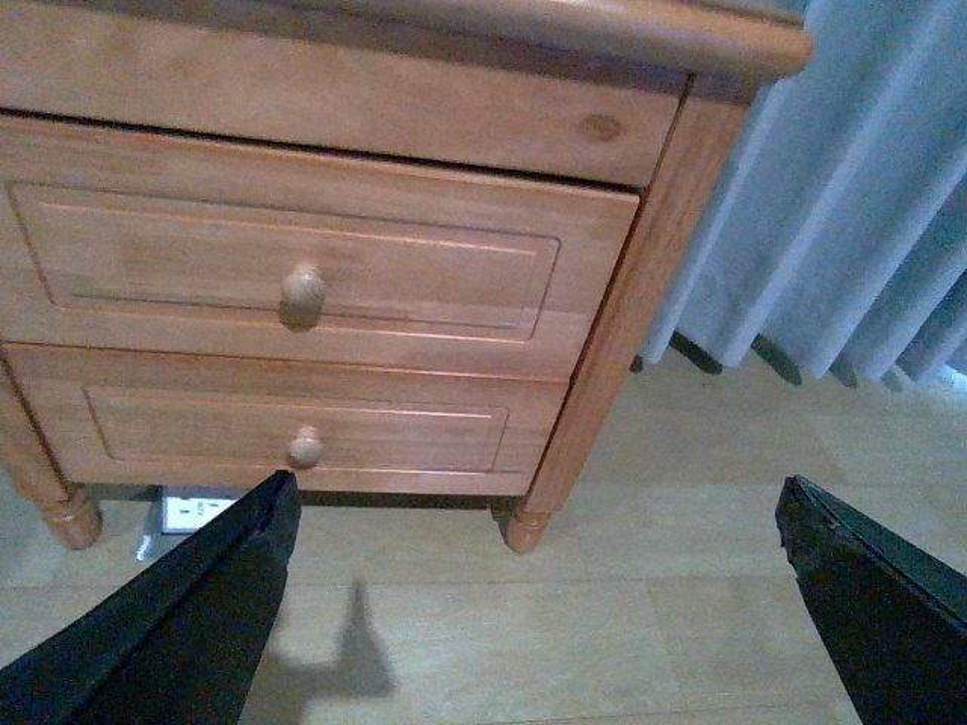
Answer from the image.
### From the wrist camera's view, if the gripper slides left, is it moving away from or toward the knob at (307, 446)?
toward

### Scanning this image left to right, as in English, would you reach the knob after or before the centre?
before

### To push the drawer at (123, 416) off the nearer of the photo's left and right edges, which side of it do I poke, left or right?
right

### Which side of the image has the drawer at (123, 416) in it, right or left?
left

